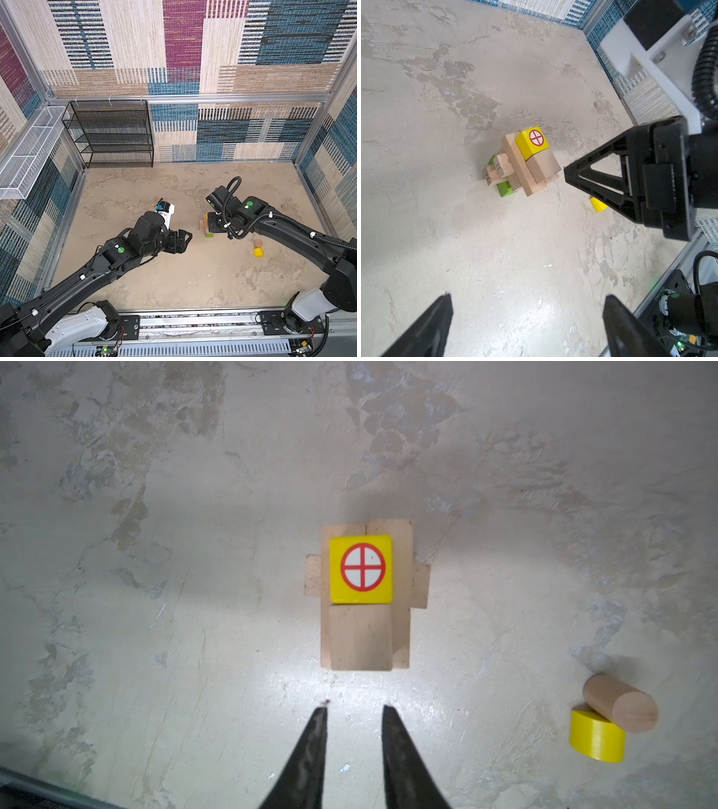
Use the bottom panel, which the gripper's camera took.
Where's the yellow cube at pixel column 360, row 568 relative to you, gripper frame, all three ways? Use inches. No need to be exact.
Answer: Right by 0 inches / up by 2 inches / forward by 2 inches.
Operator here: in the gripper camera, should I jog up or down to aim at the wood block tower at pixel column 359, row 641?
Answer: Up.
